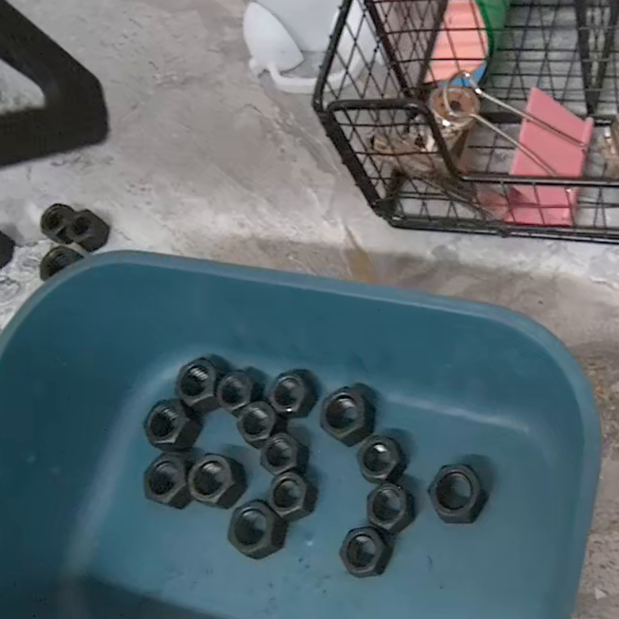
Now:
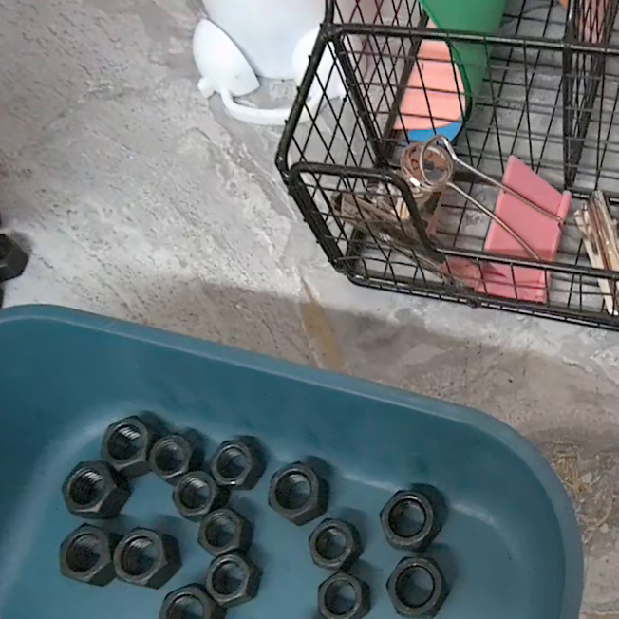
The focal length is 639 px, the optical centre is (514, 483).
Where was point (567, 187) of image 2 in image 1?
[589, 115]
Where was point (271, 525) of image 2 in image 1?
[324, 447]
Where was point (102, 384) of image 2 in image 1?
[174, 327]
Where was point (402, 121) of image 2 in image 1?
[431, 73]
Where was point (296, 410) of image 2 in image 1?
[343, 336]
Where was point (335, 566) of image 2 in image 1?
[382, 477]
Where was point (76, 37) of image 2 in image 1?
[144, 37]
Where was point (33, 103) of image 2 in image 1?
[110, 99]
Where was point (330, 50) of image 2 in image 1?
[359, 1]
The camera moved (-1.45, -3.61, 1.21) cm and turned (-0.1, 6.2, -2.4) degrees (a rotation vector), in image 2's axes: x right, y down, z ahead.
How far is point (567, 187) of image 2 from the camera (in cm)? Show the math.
Same point in image 1: (589, 115)
Lens distortion: small, but non-square pixels can throw off triangulation
Depth ≈ 29.0 cm
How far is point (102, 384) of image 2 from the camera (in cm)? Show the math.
Same point in image 1: (174, 327)
Lens distortion: small, but non-square pixels can throw off triangulation
Depth ≈ 25.9 cm
